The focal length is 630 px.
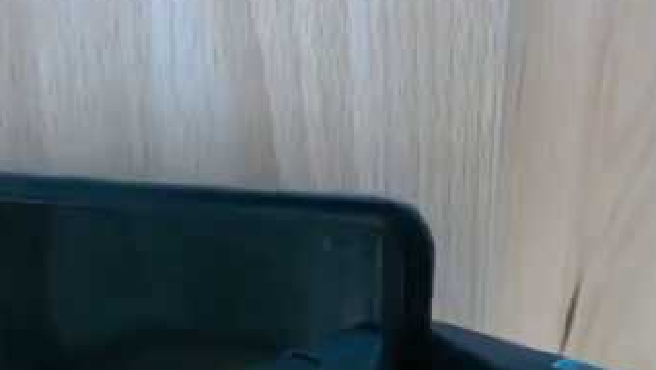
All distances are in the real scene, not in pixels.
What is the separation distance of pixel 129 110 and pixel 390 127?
0.296 ft

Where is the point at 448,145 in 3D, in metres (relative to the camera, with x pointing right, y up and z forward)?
(0.042, 0.013, 0.221)

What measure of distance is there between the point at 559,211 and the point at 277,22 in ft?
0.388

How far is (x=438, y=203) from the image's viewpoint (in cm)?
22.4

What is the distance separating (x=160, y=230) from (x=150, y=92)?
48 millimetres

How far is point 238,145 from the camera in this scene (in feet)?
0.734

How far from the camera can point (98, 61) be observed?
219 millimetres

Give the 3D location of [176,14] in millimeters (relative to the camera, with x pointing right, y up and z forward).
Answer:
(-50, 56, 217)

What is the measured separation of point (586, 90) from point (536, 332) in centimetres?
8.9

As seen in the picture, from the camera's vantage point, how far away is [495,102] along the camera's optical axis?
0.218m

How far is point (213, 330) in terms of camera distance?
0.231m

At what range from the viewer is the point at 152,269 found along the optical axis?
0.230m

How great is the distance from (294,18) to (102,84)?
2.74 inches

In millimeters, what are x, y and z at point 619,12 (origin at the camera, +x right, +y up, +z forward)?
(96, 56, 211)

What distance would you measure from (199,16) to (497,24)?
9.9 cm

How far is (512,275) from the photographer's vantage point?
0.750ft

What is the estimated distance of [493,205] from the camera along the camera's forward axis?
22.4 cm

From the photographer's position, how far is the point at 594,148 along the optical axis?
219 mm
